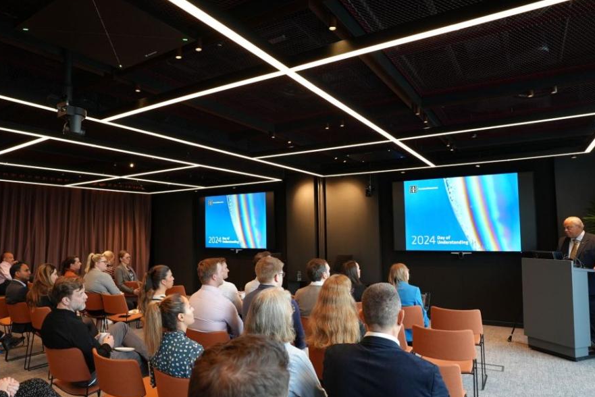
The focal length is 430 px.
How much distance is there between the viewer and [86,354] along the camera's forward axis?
327cm

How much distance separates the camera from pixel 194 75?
4.27 m

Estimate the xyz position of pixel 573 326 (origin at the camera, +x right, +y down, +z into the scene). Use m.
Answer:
(3.31, 1.55, 5.44)

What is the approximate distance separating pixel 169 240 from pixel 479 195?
8.43 meters

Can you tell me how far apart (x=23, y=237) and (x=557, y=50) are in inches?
441

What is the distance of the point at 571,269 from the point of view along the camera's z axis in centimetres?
542

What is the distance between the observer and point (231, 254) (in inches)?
437

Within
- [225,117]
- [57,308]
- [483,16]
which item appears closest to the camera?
[483,16]

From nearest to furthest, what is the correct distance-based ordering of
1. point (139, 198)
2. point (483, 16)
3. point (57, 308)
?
point (483, 16), point (57, 308), point (139, 198)

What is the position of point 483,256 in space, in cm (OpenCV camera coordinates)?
(337, 106, 812)

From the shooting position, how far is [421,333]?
3.73 metres

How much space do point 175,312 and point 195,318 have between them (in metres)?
1.12

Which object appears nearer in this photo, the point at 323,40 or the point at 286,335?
the point at 286,335

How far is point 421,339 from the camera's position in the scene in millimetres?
3756

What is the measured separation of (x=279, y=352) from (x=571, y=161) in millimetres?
7712

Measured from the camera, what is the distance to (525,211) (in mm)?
7585

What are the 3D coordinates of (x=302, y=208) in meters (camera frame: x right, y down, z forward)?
(0.11, 0.23, 9.96)

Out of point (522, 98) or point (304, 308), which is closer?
point (304, 308)

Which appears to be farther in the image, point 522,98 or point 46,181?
point 46,181

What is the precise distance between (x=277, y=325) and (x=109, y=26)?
89.3 inches

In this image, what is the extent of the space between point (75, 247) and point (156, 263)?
7.72ft

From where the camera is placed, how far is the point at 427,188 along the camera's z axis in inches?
334

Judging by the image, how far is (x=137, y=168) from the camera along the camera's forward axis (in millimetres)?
8246
